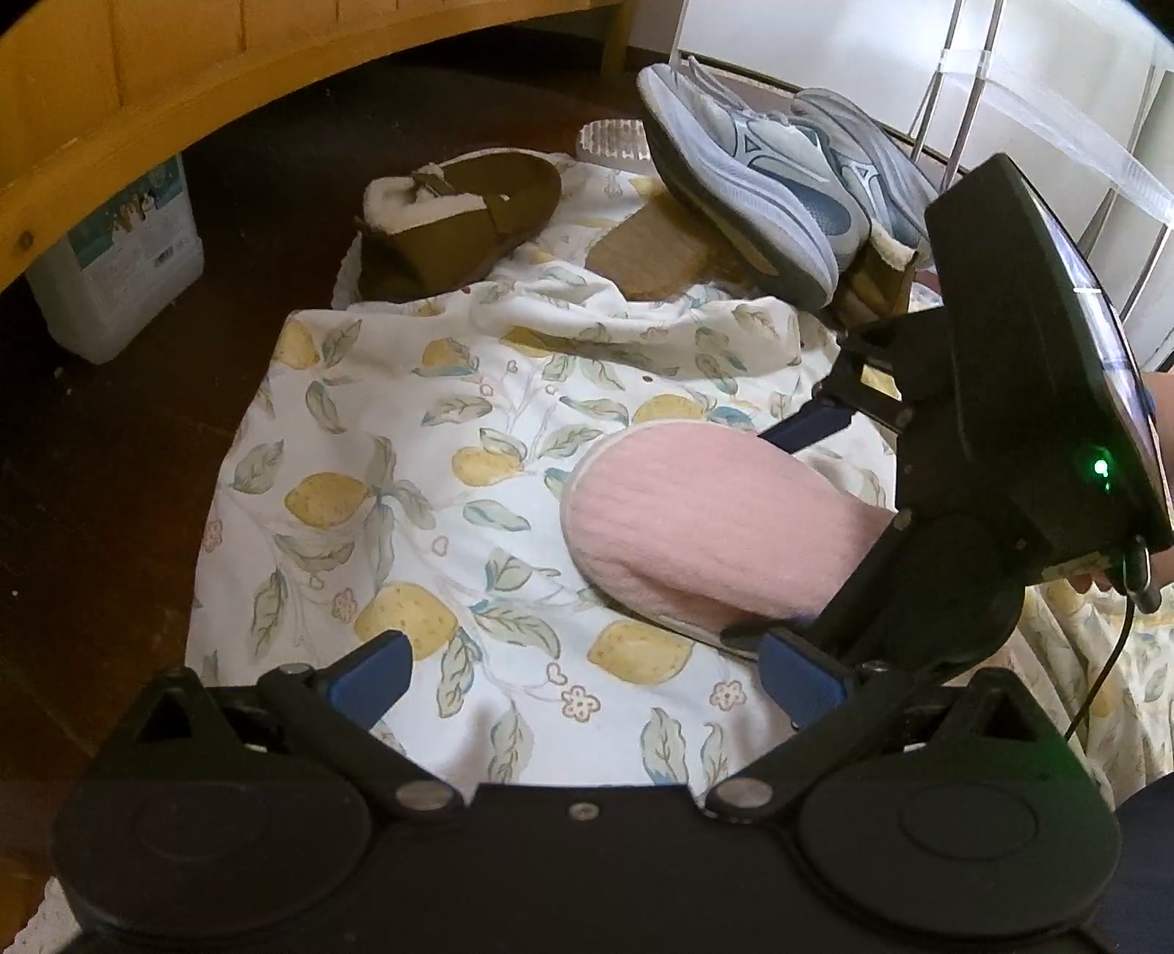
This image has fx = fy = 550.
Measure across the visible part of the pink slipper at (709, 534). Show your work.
True span ≈ 9.5 cm
Edge pixels: (659, 623), (763, 440)
Span in pixels = sqrt((763 - 659)^2 + (623 - 440)^2) = 210 px
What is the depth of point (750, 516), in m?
0.222
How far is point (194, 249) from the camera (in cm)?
32.9
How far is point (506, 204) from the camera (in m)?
0.376
